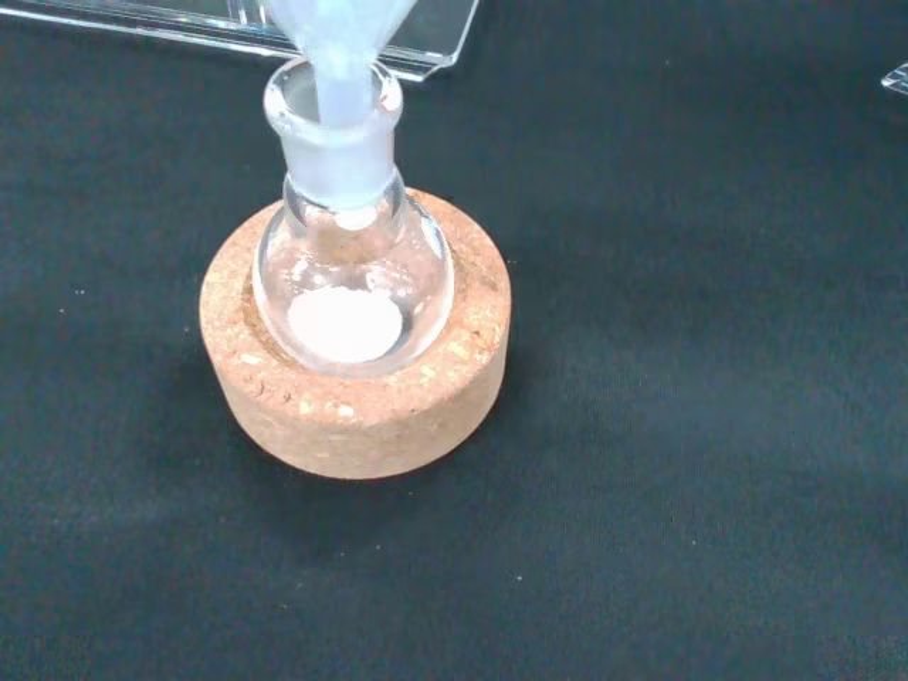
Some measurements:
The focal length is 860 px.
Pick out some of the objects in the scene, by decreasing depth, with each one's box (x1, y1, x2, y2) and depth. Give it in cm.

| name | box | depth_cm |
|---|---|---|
| white powder | [288, 287, 403, 363] | 20.9 |
| round cork ring | [200, 190, 511, 480] | 20.4 |
| clear glass flask | [253, 60, 454, 379] | 20.4 |

